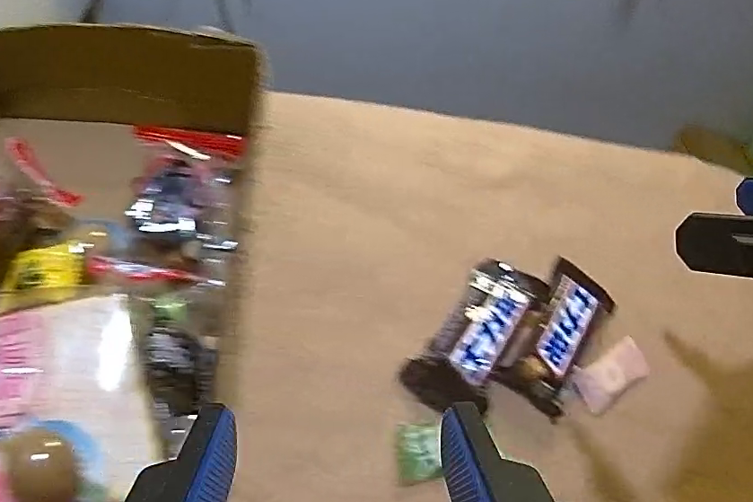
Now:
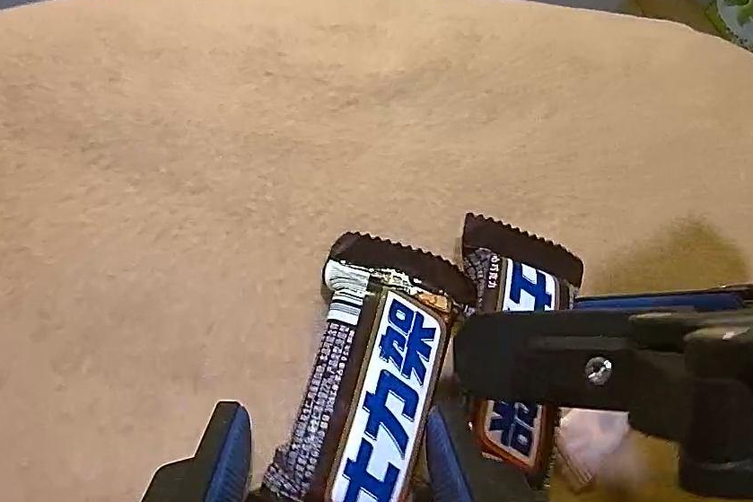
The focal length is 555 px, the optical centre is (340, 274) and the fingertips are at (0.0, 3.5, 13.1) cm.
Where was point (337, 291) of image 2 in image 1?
[475, 279]
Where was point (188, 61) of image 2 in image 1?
[385, 149]
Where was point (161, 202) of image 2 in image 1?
[374, 222]
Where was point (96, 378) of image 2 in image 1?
[334, 305]
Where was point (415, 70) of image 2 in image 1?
[515, 175]
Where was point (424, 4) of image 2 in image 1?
[519, 136]
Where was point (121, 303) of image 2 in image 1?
[352, 270]
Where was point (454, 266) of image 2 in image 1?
[544, 282]
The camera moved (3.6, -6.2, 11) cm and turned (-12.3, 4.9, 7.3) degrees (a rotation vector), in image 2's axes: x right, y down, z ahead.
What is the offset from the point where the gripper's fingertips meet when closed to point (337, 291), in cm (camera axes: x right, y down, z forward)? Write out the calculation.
Match in image 1: (475, 279)
Lens distortion: small
With the camera's turn undone = (475, 279) rotated by (12.3, -4.9, -7.3) degrees = (420, 145)
Disparity in y = 145 - 291 = -146 px
Pixels from centre = 145 - 274 = -129 px
Depth = (focal length * move down - pixels from centre * move ahead) / disparity = (555 * (-6.2) - (-129) * 11) / (-146) = (-3441 - (-1419)) / (-146) = -2022 / (-146) = 13.8 cm
Right of the camera = (x - centre x) * depth / focal length = (337 - 340) * 13.8 / 555 = -0.1 cm
Down from the camera = (y - centre y) * depth / focal length = (291 - 274) * 13.8 / 555 = 0.4 cm
Offset = (right, down, depth) - fingertips = (-0.1, 0.4, 13.8) - (0.0, 3.5, 13.1) = (-0.1, -3.1, 0.7) cm
If I closed now, would that point be between the fingertips? no
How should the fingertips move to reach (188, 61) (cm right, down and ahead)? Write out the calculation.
Match in image 1: (385, 149)
Lens distortion: too large to triangulate
Estimated depth ≈ 16.4 cm
Right of the camera ≈ -4.9 cm
Down from the camera ≈ -6.8 cm
Offset = (right, down, depth) - fingertips = (-4.9, -6.8, 16.4) - (0.0, 3.5, 13.1) = (-4.9, -10.3, 3.3) cm
If I closed now, would that point be between the fingertips? no
